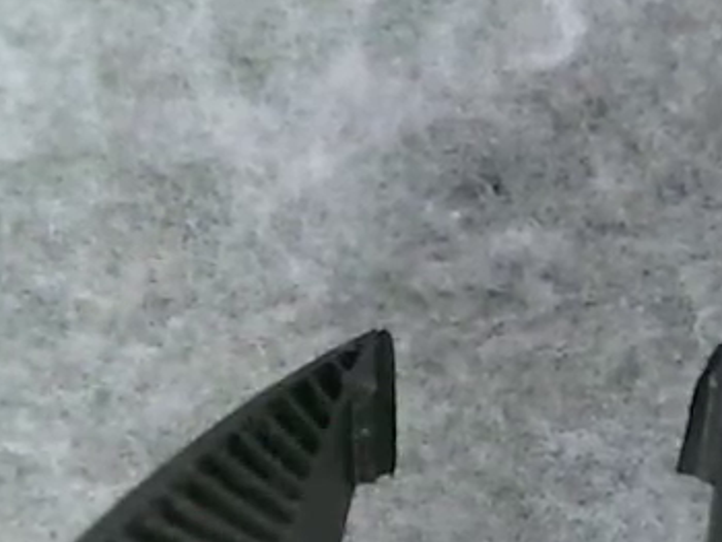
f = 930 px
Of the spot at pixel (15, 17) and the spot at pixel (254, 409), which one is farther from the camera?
the spot at pixel (15, 17)

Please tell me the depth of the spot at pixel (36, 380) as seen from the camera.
15.0 cm

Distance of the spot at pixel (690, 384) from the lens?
14.7 cm

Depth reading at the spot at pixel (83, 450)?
15.2 cm

